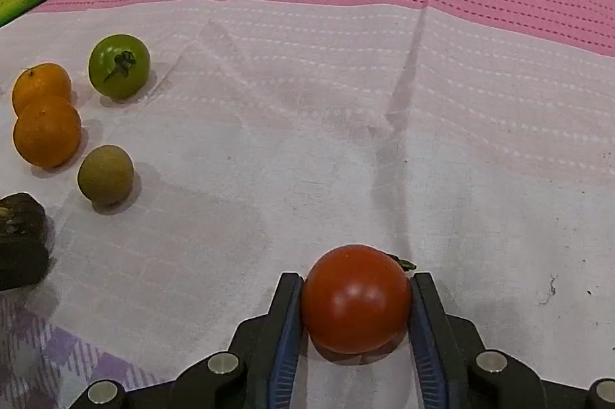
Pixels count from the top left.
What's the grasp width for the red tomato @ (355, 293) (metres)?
Approximately 0.030 metres.
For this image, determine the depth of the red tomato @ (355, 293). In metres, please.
Approximately 0.104 metres.
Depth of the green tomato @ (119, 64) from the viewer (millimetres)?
Approximately 182 millimetres.
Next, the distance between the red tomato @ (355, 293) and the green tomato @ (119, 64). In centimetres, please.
Approximately 17.2 centimetres.
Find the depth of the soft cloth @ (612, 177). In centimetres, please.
Approximately 16.0 centimetres.
